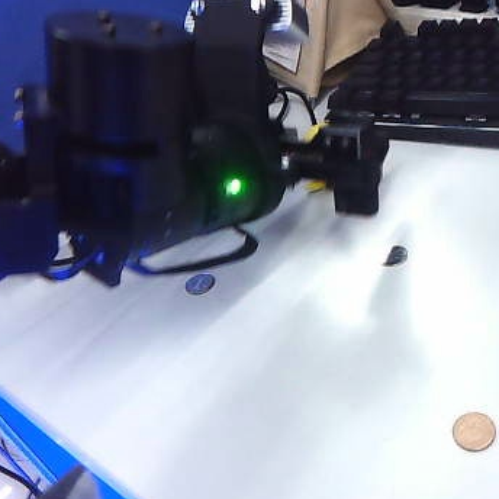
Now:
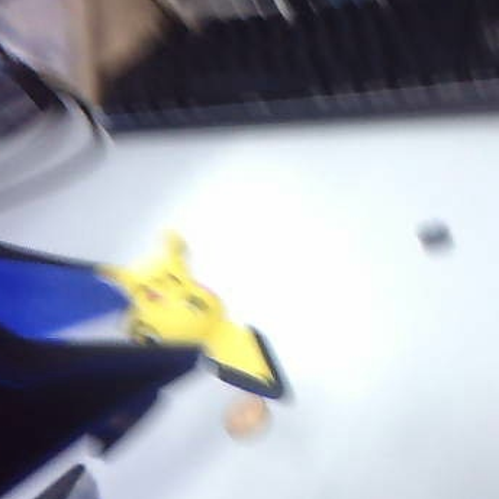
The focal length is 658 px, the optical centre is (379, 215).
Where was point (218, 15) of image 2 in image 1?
[443, 34]
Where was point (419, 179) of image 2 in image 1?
out of view
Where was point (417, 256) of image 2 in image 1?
out of view
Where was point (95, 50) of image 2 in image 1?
[326, 54]
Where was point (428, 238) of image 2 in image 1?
out of view
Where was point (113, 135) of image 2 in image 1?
hidden
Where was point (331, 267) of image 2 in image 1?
out of view
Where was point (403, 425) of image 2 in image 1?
out of view
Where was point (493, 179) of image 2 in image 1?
out of view
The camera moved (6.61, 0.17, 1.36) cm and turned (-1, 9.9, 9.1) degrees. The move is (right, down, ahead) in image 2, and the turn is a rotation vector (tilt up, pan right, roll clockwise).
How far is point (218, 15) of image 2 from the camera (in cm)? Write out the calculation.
In image 1: (443, 34)
Lens distortion: small
With the camera's turn undone = (443, 34) rotated by (1, -9.9, -9.1) degrees = (299, 22)
Parallax in x = 299 − 218 = 81 px
Pixels from centre = 299 − 379 = -80 px
Depth = (focal length × move right − pixels from centre × move ahead) / parallax = (658 × 6.61 − (-80) × 1.36) / 81 = (4349.38 − (-108.8)) / 81 = 4458.18 / 81 = 55.0 cm
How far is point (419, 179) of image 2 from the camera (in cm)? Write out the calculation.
In image 1: out of view, so can't triangulate
Estimated depth ≈ 40.7 cm
